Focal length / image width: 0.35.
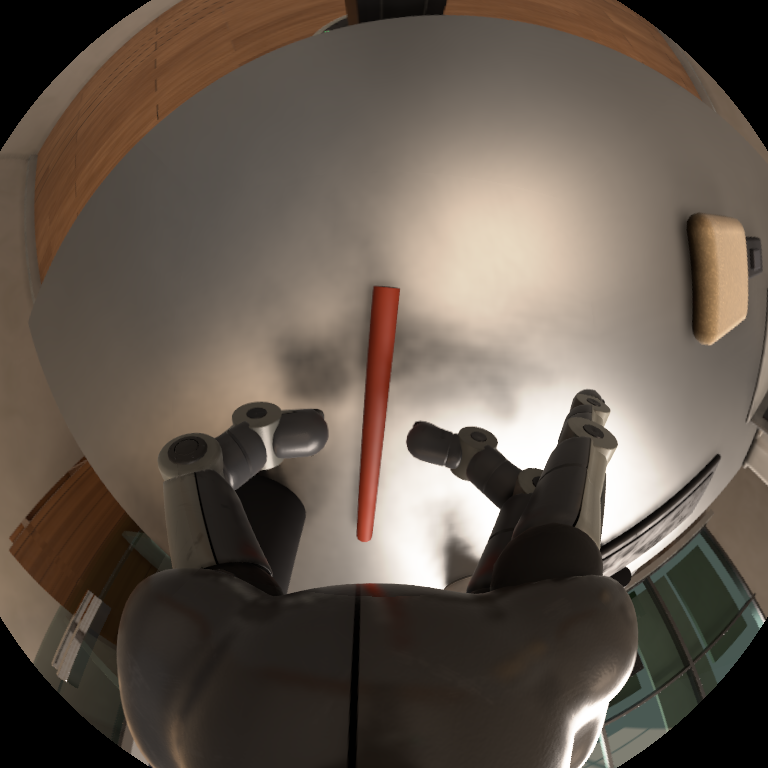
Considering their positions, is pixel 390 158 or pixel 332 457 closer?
pixel 390 158

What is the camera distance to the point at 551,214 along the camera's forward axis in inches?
4.70

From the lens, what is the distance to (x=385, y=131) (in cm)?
10.3

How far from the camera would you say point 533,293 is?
0.140 m

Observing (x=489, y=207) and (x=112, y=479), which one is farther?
(x=112, y=479)

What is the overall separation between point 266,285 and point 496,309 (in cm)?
13.3

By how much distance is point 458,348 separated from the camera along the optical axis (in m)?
0.154

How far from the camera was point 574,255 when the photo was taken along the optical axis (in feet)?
0.422

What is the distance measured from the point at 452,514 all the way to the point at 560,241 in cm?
22.4

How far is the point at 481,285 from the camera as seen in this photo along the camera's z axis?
5.47 inches

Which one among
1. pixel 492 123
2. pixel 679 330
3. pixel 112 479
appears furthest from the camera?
pixel 112 479

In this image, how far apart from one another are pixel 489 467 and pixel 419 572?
8.94 inches

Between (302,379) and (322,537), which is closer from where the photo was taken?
(302,379)

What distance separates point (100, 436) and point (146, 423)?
11.8cm

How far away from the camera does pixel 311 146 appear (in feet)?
0.346

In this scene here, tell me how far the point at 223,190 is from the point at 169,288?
2.89 inches

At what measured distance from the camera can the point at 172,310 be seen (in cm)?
14.0

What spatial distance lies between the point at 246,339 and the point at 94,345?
183 millimetres

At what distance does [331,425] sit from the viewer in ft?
0.569

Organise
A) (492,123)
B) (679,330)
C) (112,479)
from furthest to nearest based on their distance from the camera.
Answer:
(112,479) → (679,330) → (492,123)

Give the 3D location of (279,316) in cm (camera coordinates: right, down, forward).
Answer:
(-6.0, -3.9, 14.5)

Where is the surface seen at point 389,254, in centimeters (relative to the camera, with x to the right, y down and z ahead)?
(0.3, -6.9, 13.3)

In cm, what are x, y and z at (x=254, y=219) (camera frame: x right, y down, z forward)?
(-7.3, -9.3, 12.2)
